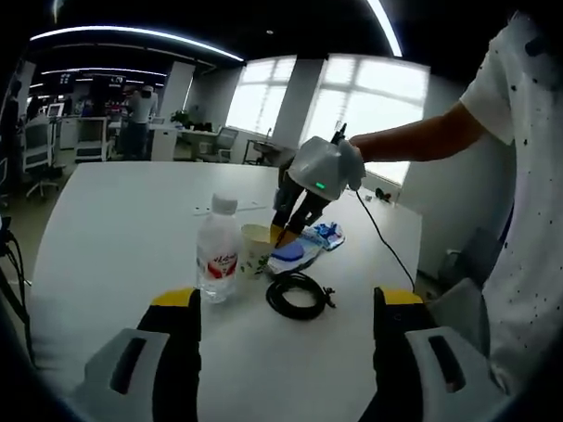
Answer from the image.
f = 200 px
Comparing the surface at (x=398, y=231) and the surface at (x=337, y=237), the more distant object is the surface at (x=398, y=231).
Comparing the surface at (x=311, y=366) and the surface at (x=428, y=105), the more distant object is the surface at (x=428, y=105).
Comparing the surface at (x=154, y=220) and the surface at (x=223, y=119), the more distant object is the surface at (x=223, y=119).
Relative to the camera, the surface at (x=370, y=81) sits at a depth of 219 centimetres.
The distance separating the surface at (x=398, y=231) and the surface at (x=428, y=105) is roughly 211 centimetres.
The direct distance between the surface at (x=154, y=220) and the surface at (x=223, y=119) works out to 482 centimetres.
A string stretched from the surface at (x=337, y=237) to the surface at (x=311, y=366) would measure 46 centimetres.
